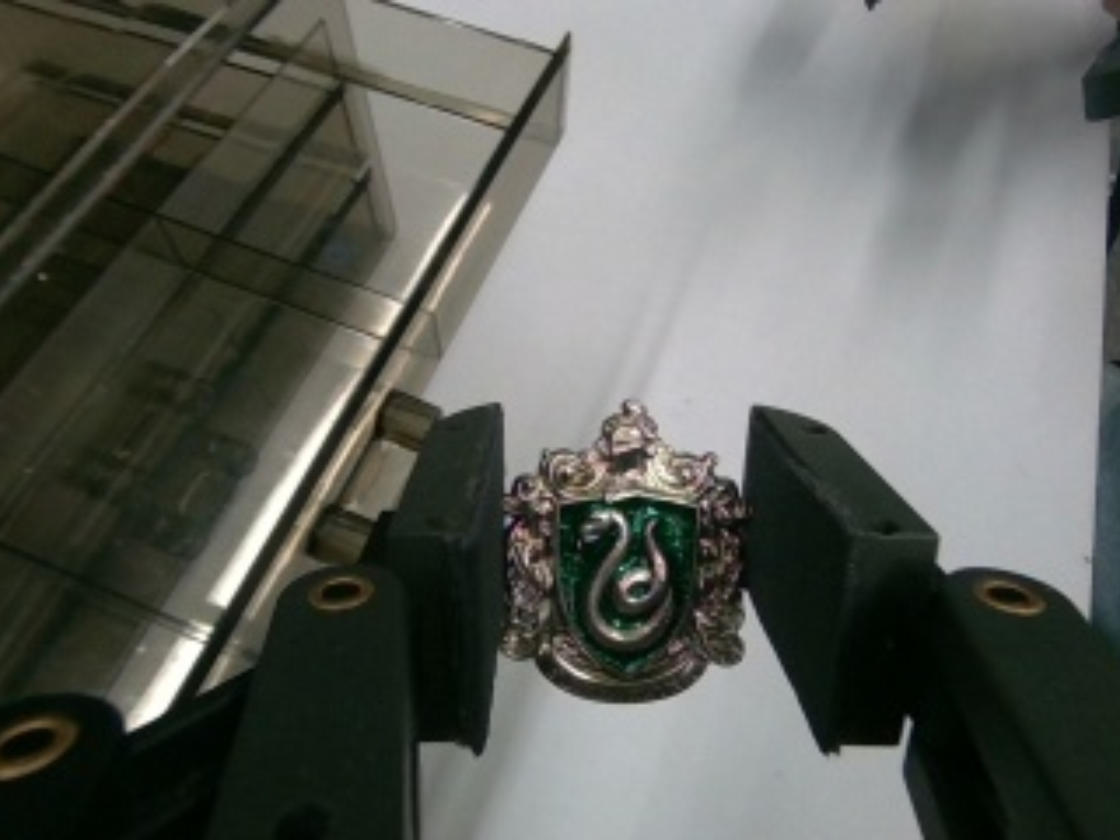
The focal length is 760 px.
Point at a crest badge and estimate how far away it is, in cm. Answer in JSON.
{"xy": [624, 512], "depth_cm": 8.5}
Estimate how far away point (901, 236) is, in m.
0.290
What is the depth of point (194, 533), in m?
0.220
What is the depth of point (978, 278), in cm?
28.2
